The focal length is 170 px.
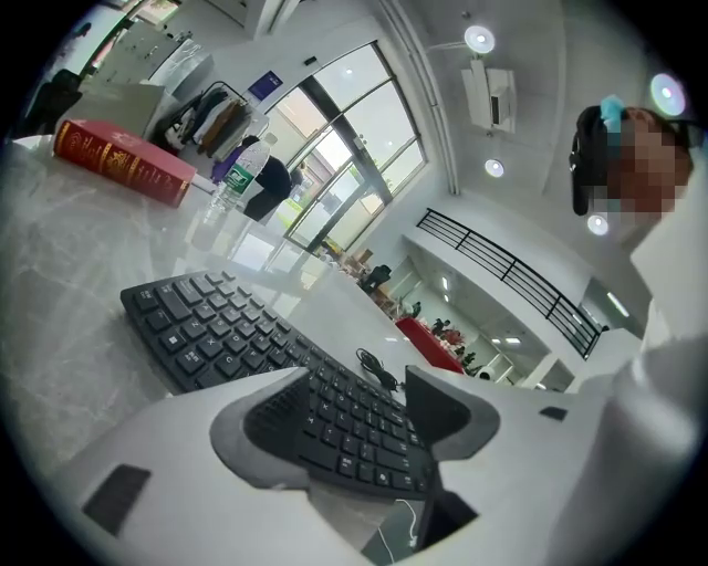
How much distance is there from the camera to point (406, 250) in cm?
490.2

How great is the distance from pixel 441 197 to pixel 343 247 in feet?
10.746

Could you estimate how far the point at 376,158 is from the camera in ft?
10.138

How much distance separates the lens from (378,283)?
3814 millimetres

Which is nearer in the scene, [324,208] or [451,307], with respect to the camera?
[324,208]

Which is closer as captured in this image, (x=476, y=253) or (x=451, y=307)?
(x=476, y=253)

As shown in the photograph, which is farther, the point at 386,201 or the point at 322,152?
the point at 386,201

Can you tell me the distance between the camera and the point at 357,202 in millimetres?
3540

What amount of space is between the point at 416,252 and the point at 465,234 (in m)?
1.485

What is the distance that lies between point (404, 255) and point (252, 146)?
5.068m

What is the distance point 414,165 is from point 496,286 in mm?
3458

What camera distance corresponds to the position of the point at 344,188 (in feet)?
10.482

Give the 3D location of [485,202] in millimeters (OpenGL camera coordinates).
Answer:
(3403, 2150, -3467)

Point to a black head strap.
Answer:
(583,154)

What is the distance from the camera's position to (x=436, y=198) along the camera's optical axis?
4216mm

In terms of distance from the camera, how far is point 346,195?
10.816ft

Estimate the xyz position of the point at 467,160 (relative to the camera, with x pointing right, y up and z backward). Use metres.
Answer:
(2.841, 3.145, -3.176)

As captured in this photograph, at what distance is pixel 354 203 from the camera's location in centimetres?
352.2
